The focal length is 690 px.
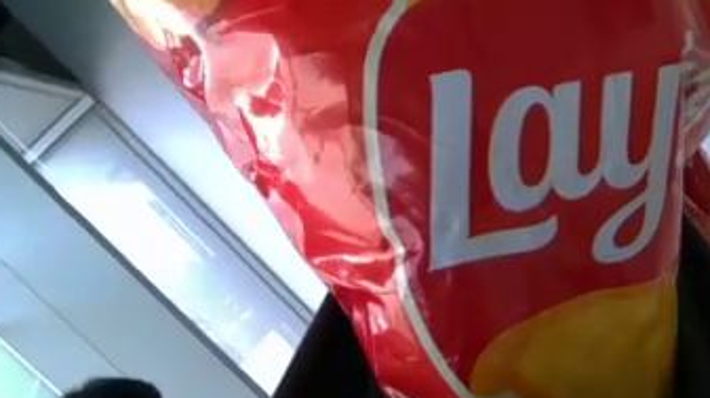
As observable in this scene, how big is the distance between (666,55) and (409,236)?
0.031 m

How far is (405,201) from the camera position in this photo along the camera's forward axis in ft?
0.223

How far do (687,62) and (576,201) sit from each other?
18mm

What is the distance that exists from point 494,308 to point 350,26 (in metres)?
0.032

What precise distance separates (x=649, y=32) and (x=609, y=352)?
0.035 metres

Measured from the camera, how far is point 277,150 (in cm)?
7.2

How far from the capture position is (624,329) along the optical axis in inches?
2.88

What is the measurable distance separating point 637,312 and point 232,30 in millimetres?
52

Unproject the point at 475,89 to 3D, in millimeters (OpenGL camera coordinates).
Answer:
(11, 10, -63)

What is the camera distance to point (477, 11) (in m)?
0.061

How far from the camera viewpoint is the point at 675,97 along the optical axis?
6.6cm

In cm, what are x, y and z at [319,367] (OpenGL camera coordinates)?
(-0.4, -2.1, -8.7)

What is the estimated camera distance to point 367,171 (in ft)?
0.222

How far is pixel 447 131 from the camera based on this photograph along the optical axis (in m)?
0.065

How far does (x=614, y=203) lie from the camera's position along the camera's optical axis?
0.068 m

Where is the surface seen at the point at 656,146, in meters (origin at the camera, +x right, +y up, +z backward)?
(0.031, 0.006, -0.067)

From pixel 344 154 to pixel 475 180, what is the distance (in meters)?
0.013

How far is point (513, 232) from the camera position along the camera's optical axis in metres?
0.068
